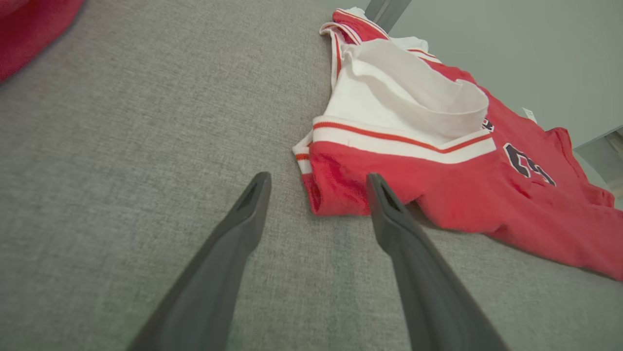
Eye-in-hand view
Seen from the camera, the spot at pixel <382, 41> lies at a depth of 17.2 cm.
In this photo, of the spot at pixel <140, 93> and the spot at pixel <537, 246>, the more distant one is the spot at pixel <537, 246>.
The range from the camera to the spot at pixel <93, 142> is 10.0 cm.
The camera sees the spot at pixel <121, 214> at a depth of 9.2 cm.
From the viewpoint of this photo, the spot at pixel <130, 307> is 8.1 cm away.
